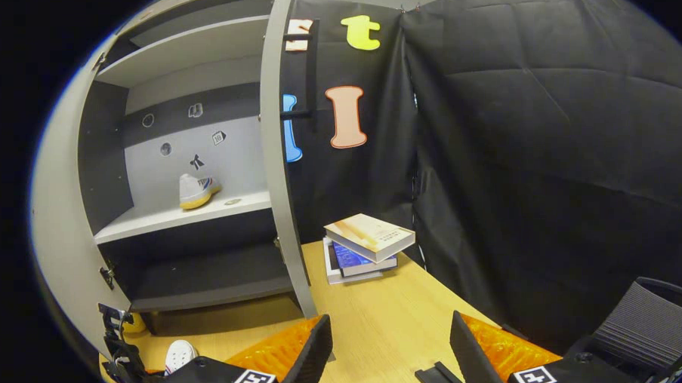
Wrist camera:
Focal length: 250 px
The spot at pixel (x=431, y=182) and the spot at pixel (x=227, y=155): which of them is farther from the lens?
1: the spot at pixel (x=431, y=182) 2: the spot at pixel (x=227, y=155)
1
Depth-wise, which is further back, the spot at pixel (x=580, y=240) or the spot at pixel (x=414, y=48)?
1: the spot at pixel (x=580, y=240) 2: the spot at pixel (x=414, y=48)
2
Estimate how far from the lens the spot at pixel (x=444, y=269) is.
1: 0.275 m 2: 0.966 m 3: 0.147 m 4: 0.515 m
2
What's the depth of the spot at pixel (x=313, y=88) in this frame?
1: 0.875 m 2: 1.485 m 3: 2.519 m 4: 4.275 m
1
